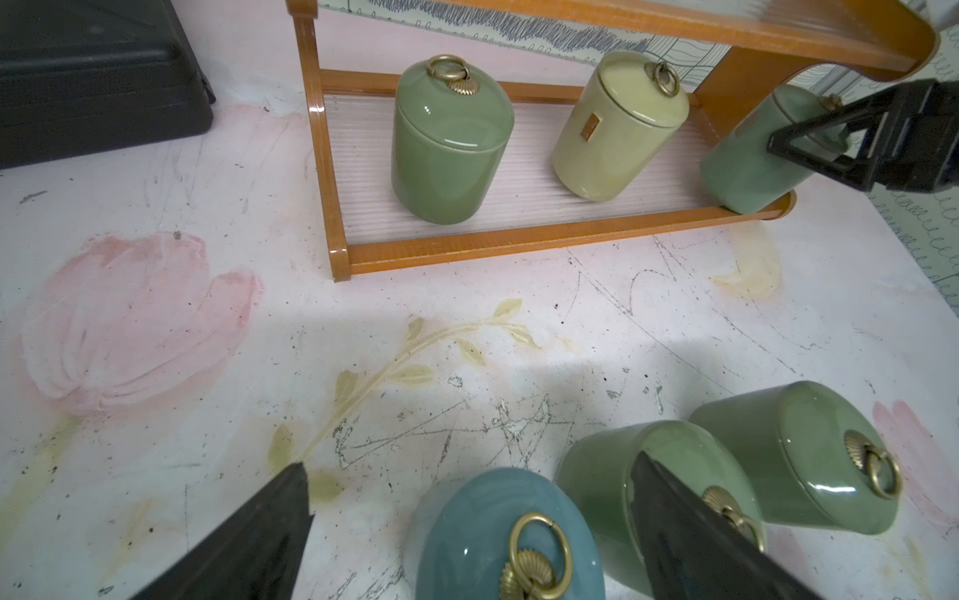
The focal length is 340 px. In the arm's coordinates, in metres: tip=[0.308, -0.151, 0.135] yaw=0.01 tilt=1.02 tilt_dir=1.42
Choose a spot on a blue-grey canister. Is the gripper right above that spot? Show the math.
Blue-grey canister: at (498, 525)
Going straight down, the gripper lands at: (420, 492)
Gap right in the image ≈ 0.019 m
Gap up in the image ≈ -0.011 m
Image right, in the arm's axes = (cos(yaw), sin(yaw)) = (cos(0.01), sin(0.01)) = (1.000, 0.010)
Image up, in the arm's axes = (-sin(yaw), cos(yaw)) = (-0.010, 1.000)
Move = gap right × image right + gap up × image up = 0.019 × (1.000, 0.010) + (-0.011) × (-0.010, 1.000) = (0.019, -0.011) m
Goal = tip + move = (0.308, -0.151) + (0.019, -0.011) = (0.327, -0.162) m
Length of the move = √(0.019² + (-0.011)²) = 0.022 m
Lined up (within 0.02 m)? 0.022 ≥ 0.02, so no
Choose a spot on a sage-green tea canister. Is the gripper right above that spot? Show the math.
Sage-green tea canister: at (741, 160)
Going straight down, the gripper lands at: (420, 492)
Gap right in the image ≈ 0.280 m
Gap up in the image ≈ 0.260 m
Image right, in the arm's axes = (cos(yaw), sin(yaw)) = (cos(0.01), sin(0.01)) = (1.000, 0.010)
Image up, in the arm's axes = (-sin(yaw), cos(yaw)) = (-0.010, 1.000)
Move = gap right × image right + gap up × image up = 0.280 × (1.000, 0.010) + 0.260 × (-0.010, 1.000) = (0.277, 0.263) m
Goal = tip + move = (0.308, -0.151) + (0.277, 0.263) = (0.585, 0.112) m
Length of the move = √(0.277² + 0.263²) = 0.382 m
Lined up (within 0.02 m)? 0.382 ≥ 0.02, so no
